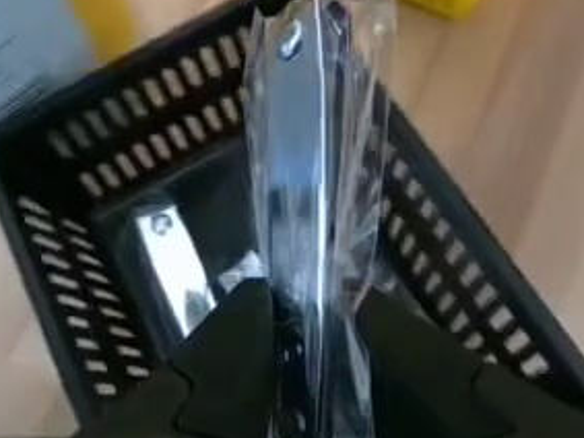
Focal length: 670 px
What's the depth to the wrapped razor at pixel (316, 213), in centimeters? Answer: Its depth is about 10.7 centimeters.
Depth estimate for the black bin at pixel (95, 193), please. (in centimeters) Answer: Looks like 22.9 centimeters.
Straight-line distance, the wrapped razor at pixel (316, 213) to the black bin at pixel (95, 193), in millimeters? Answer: Just about 142 millimeters.
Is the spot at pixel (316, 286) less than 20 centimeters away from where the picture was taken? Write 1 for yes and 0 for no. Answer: 1
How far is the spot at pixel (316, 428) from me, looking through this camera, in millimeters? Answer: Around 99 millimeters.
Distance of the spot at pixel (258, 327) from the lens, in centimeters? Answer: It's about 8.7 centimeters away.
